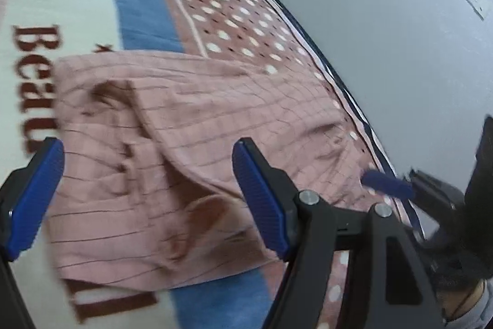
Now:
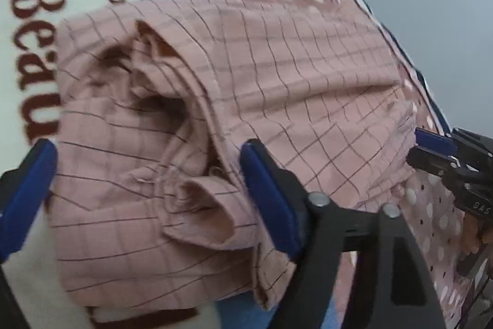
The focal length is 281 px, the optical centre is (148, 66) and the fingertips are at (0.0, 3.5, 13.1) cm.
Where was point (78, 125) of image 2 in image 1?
[73, 144]
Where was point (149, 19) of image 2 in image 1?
[132, 66]
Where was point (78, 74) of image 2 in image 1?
[76, 104]
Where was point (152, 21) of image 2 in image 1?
[134, 68]
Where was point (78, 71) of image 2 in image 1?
[75, 102]
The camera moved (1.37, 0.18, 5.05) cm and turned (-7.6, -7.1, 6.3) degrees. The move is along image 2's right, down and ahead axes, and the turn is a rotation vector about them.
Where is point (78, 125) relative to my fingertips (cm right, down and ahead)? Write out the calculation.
Same point in image 1: (73, 144)
Lens distortion: small
With the camera's turn undone = (73, 144) rotated by (7.6, 7.1, -6.3) degrees = (117, 109)
Shift in x = 117 - 78 = 39 px
Pixels from centre = 117 - 148 = -31 px
Depth = (focal length * move right - pixels from centre * move ahead) / shift = (281 * 1.37 - (-31) * 5.05) / 39 = (384.97 - (-156.55)) / 39 = 541.52 / 39 = 13.9 cm
Right of the camera ≈ -3.6 cm
Down from the camera ≈ 3.0 cm
From the fingertips = (right, down, depth) - fingertips = (-3.6, 3.0, 13.9) - (0.0, 3.5, 13.1) = (-3.6, -0.5, 0.8) cm
Between the fingers? maybe
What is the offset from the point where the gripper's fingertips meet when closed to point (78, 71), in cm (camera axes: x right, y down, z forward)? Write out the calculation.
Same point in image 1: (75, 102)
Lens distortion: small
With the camera's turn undone = (75, 102) rotated by (7.6, 7.1, -6.3) degrees = (114, 70)
Shift in x = 114 - 78 = 36 px
Pixels from centre = 114 - 148 = -34 px
Depth = (focal length * move right - pixels from centre * move ahead) / shift = (281 * 1.37 - (-34) * 5.05) / 36 = (384.97 - (-171.7)) / 36 = 556.67 / 36 = 15.5 cm
Right of the camera = (x - centre x) * depth / focal length = (78 - 148) * 15.5 / 281 = -3.9 cm
Down from the camera = (y - centre y) * depth / focal length = (71 - 66) * 15.5 / 281 = 0.3 cm
From the fingertips = (right, down, depth) - fingertips = (-3.9, 0.3, 15.5) - (0.0, 3.5, 13.1) = (-3.9, -3.2, 2.4) cm
Between the fingers? no
